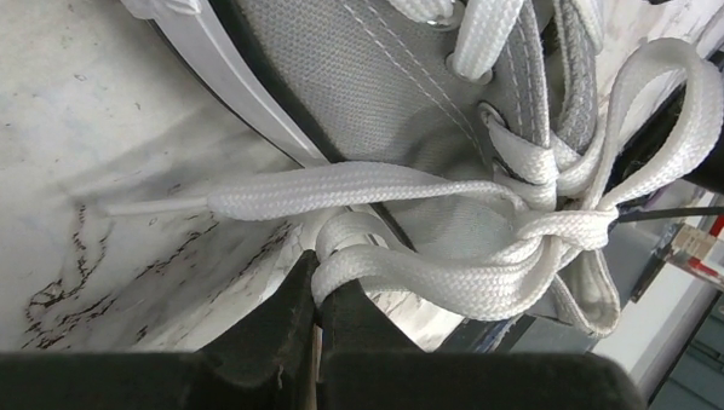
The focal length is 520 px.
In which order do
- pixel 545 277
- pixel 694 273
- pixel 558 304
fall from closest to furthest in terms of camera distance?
pixel 545 277 → pixel 558 304 → pixel 694 273

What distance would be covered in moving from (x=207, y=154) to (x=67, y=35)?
0.040 metres

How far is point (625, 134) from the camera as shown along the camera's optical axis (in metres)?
0.380

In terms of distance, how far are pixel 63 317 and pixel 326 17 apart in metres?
0.085

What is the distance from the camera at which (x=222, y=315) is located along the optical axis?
0.151 metres

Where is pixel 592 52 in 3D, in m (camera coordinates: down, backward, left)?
(-0.028, -0.096, -0.042)

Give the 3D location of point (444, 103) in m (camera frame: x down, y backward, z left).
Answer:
(-0.021, -0.108, -0.017)

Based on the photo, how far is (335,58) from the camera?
0.091 metres

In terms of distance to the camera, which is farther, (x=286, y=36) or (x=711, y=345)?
(x=711, y=345)

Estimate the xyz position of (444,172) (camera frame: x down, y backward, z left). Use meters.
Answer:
(-0.008, -0.121, -0.019)

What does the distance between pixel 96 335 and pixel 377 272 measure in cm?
6.8

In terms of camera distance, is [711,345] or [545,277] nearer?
[545,277]

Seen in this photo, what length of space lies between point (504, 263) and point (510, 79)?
0.117 ft

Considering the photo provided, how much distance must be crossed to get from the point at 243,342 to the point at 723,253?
3.022 feet

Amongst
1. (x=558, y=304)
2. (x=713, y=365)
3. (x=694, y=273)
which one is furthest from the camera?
(x=713, y=365)

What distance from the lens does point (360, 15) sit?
0.086 meters

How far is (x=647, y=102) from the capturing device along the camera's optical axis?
1.245ft

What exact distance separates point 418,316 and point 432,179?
0.161 meters

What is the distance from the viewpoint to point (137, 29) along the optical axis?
0.094m

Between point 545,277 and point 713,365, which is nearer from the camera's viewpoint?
point 545,277

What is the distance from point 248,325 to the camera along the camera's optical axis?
0.297ft

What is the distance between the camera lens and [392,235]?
135 millimetres

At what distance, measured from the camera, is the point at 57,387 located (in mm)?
32
